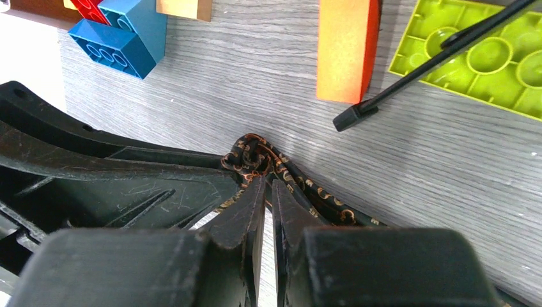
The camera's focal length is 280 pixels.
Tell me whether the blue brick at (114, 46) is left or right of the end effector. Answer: left
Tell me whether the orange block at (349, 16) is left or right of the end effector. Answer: right
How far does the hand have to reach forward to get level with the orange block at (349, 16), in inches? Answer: 1.7
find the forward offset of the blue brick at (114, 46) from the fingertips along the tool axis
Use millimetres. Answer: 111
